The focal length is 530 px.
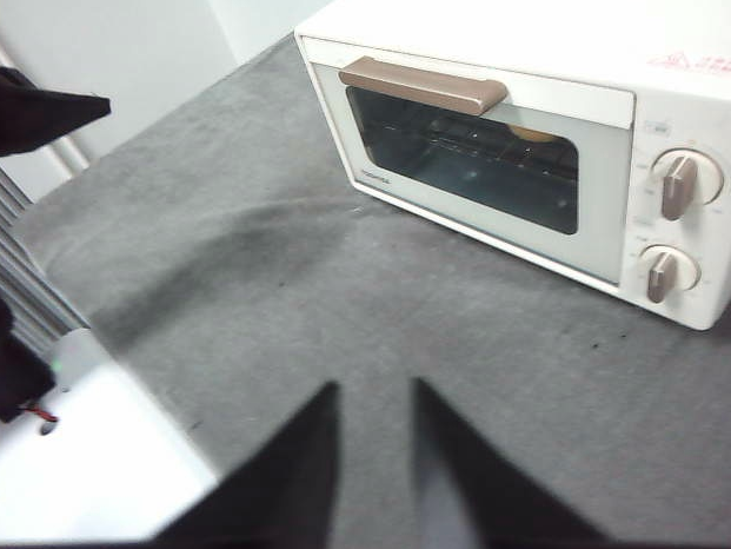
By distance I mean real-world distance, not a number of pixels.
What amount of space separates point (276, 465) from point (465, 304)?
15.54 inches

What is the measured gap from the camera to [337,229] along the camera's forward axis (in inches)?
22.84

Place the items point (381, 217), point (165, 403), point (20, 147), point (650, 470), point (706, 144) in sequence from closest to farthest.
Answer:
point (706, 144), point (650, 470), point (20, 147), point (165, 403), point (381, 217)

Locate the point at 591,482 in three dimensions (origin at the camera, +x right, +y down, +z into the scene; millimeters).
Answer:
(146, 134, 344)

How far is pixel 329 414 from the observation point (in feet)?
0.34

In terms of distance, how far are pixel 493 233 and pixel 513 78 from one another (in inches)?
6.56

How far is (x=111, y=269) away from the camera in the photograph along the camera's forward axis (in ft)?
2.09

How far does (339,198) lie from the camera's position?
0.61 metres

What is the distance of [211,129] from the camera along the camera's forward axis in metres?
0.81

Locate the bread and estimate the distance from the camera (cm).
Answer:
(530, 132), 35.5 cm

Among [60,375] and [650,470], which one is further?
[60,375]

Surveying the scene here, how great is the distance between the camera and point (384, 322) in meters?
0.48

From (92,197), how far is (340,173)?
1.242 ft

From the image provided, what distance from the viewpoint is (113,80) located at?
1454 mm

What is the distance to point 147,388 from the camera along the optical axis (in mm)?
497

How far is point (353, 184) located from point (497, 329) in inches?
9.72

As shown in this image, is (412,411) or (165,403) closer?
(412,411)

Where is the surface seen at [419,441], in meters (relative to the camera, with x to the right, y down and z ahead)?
(0.011, 0.035, 0.111)
